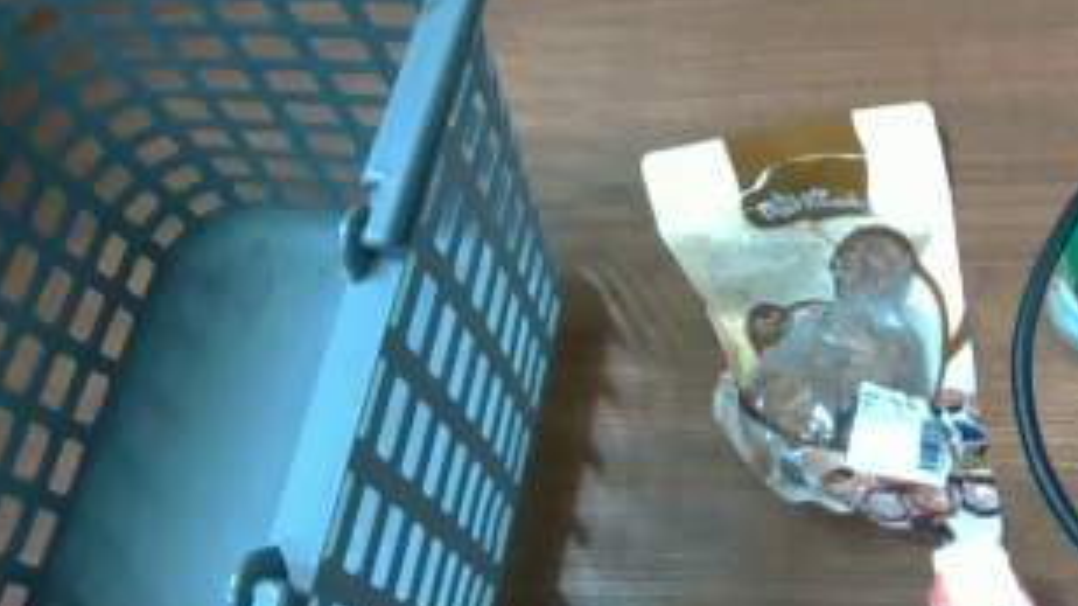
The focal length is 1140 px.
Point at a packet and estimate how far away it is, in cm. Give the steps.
Pixel: (806, 225)
Edges: (787, 128), (858, 510)
Span in the image = √((858 − 787)² + (510 − 128)²) = 389 px
Physical span ≈ 19.5 cm
Depth = focal length × physical span ÷ span in the image = 1140 × 19.5 ÷ 389 = 57.1 cm
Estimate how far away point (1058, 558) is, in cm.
50.4
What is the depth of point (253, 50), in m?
0.498
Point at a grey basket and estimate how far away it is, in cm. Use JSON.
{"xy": [50, 310], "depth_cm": 54.5}
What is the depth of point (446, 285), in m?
0.387
